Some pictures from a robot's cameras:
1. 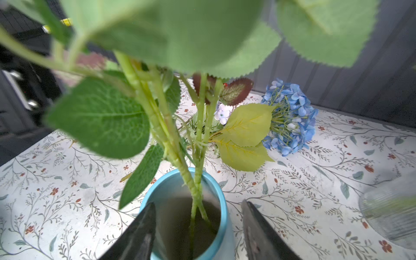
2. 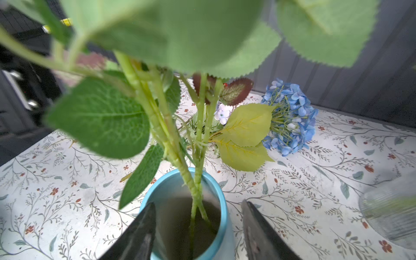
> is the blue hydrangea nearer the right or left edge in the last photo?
right
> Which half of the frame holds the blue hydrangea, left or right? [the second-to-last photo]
right
